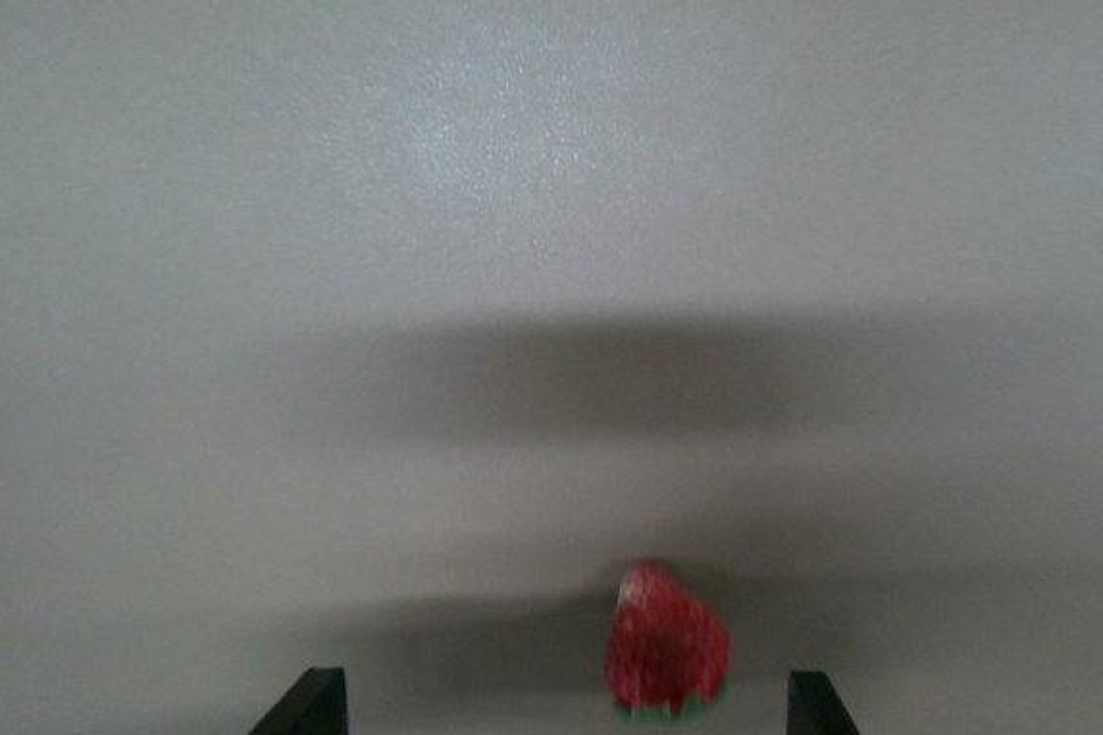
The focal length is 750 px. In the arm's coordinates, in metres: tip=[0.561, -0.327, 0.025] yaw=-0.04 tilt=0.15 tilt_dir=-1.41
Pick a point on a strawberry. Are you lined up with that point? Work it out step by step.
Strawberry: at (668, 647)
Going straight down, the gripper lands at: (572, 618)
Gap right in the image: about 0.024 m
Gap up in the image: about 0.002 m
Image right, in the arm's axes = (cos(yaw), sin(yaw)) = (cos(-0.04), sin(-0.04)) = (0.999, -0.040)
Image up, in the arm's axes = (-sin(yaw), cos(yaw)) = (0.040, 0.999)
Move = gap right * image right + gap up * image up = 0.024 * (0.999, -0.040) + 0.002 * (0.040, 0.999) = (0.024, 0.001) m
Goal = tip + move = (0.561, -0.327) + (0.024, 0.001) = (0.585, -0.326) m
Distance to move = sqrt(0.024^2 + 0.001^2) = 0.024 m
Lined up (within 0.02 m)? 0.024 >= 0.02, so no
